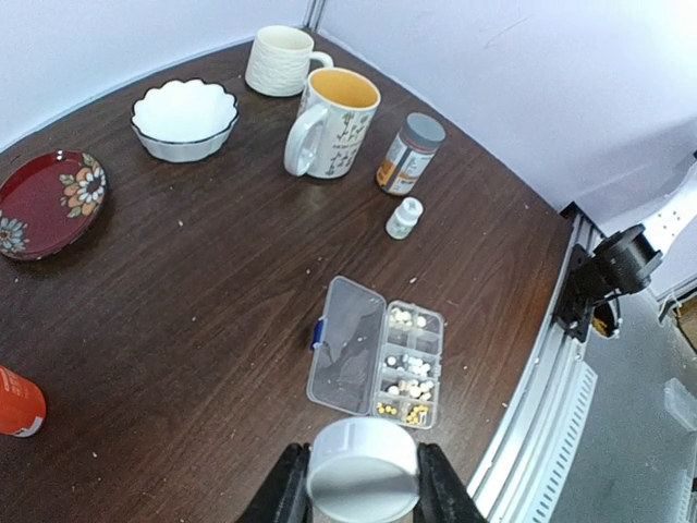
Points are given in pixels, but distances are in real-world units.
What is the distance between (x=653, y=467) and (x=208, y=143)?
811mm

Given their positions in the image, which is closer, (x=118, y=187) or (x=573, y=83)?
(x=118, y=187)

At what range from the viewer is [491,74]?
0.602 meters

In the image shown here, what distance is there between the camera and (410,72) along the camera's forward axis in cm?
69.9

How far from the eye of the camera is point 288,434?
302 millimetres

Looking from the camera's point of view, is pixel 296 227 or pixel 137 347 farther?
pixel 296 227

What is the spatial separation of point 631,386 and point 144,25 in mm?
971

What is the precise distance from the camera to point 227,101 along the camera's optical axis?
0.429m

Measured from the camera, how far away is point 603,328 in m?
0.509

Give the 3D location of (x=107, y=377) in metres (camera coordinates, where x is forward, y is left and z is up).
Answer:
(0.268, 0.226, -0.094)

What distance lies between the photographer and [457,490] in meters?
0.067

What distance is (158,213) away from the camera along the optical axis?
0.364 metres

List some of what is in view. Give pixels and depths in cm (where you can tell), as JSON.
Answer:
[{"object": "box", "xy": [376, 361], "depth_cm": 35.3}, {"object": "round white cap", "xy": [362, 467], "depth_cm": 7.5}, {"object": "orange bottle", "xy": [16, 402]}]

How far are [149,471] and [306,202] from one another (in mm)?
337

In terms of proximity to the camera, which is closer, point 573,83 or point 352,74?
point 352,74

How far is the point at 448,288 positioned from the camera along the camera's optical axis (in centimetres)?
44.2

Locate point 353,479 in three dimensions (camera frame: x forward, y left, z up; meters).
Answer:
(0.076, 0.001, -0.048)

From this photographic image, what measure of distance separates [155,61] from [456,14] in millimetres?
552
